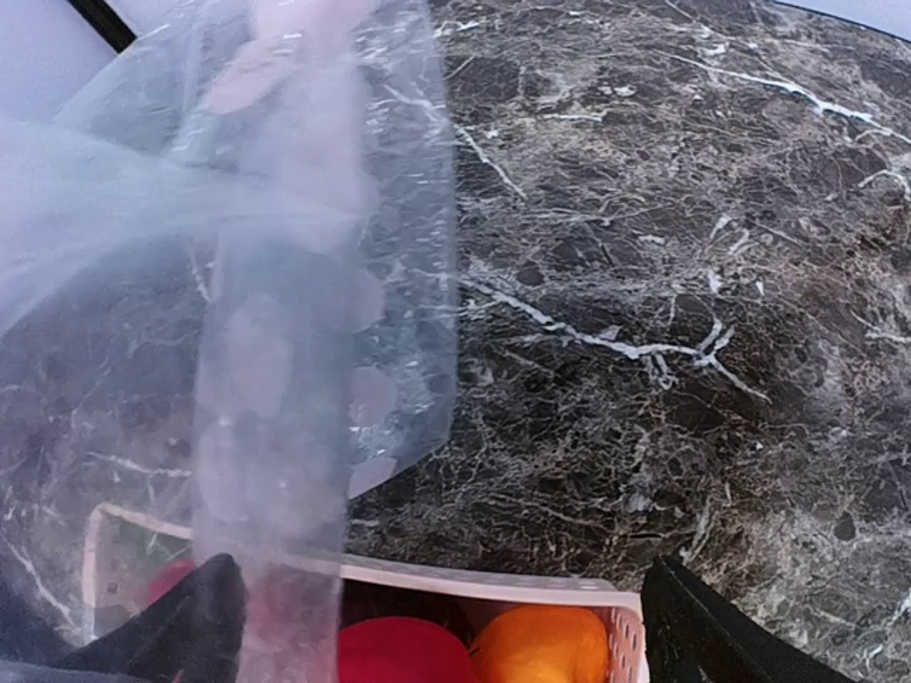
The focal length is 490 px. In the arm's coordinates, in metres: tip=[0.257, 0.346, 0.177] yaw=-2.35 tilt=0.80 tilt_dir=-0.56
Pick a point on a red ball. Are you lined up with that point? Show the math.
Red ball: at (390, 648)
Spot straight below the gripper: (511, 536)
Offset right in the image ≈ -0.031 m
Offset up in the image ≈ -0.032 m
Image right, in the arm's axes = (cos(yaw), sin(yaw)) = (cos(-2.35), sin(-2.35)) = (-0.703, -0.711)
Image up, in the arm's axes = (-sin(yaw), cos(yaw)) = (0.711, -0.703)
Move = offset right × image right + offset up × image up = -0.031 × (-0.703, -0.711) + (-0.032) × (0.711, -0.703) = (-0.001, 0.045) m
New position = tip + move = (0.257, 0.346) + (-0.001, 0.045) = (0.256, 0.391) m
Length of the move = √((-0.001)² + 0.045²) = 0.045 m
Lined up (within 0.02 m)? 0.045 ≥ 0.02, so no
